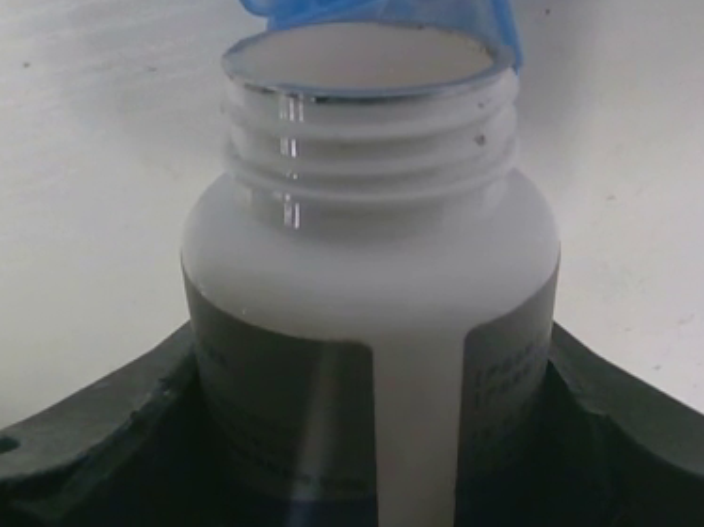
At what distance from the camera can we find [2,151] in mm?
160

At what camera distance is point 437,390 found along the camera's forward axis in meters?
0.090

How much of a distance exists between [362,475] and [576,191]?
11.1 centimetres

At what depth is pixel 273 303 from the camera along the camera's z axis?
0.289ft

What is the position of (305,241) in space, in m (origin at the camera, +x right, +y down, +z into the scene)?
(-0.006, -0.003, 0.090)

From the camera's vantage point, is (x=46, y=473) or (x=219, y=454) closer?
(x=46, y=473)

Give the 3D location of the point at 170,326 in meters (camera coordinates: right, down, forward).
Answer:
(-0.053, 0.018, 0.218)

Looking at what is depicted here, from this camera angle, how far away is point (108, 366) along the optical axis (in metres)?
0.233

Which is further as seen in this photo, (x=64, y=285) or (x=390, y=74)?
(x=64, y=285)

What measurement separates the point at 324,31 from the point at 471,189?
0.035 meters

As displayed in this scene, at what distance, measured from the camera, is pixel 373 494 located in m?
0.097

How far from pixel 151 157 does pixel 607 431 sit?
11.8 cm

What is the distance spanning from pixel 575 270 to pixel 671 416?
125 millimetres

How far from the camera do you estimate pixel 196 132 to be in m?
0.158

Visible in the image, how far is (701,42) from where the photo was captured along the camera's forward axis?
146mm

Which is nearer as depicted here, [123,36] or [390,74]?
[390,74]

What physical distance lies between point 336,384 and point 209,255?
23mm

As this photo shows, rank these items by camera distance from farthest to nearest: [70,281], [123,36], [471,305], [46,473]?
[70,281]
[123,36]
[471,305]
[46,473]

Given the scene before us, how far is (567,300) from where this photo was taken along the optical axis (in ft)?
0.720

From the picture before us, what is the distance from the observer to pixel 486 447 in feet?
0.320

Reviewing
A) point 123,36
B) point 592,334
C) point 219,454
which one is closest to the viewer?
point 219,454

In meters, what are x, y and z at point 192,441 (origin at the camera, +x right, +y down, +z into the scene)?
(-0.022, 0.025, 0.104)

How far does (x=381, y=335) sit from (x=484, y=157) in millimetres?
25
